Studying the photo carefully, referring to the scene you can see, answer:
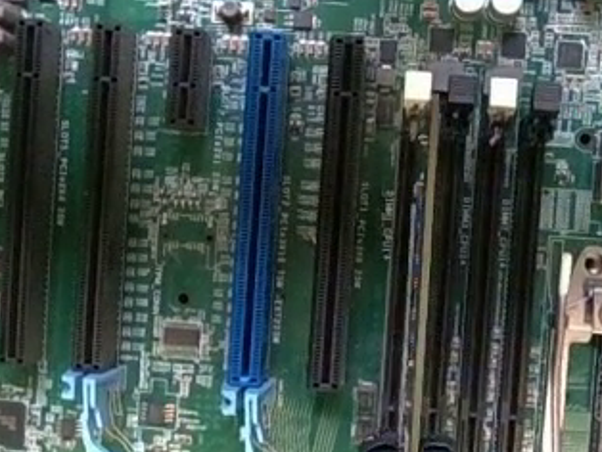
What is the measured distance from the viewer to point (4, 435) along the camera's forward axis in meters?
0.208

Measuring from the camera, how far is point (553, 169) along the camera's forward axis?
0.193 m

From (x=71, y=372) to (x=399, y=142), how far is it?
10.3 cm

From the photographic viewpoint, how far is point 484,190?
0.628 ft

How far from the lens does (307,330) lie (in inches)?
7.88

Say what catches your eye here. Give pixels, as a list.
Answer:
- ram (418, 341)

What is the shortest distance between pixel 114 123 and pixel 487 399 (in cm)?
11.9

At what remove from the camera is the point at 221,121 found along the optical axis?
0.667ft

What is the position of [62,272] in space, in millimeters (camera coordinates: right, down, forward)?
(-64, 13, 206)

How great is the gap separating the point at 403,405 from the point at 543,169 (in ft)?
0.234

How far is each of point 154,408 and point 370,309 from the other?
6.4cm

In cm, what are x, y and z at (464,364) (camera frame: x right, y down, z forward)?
(4.3, 3.6, 19.2)

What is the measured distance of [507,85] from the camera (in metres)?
0.177

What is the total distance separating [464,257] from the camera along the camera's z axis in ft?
0.634

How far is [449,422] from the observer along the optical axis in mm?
193
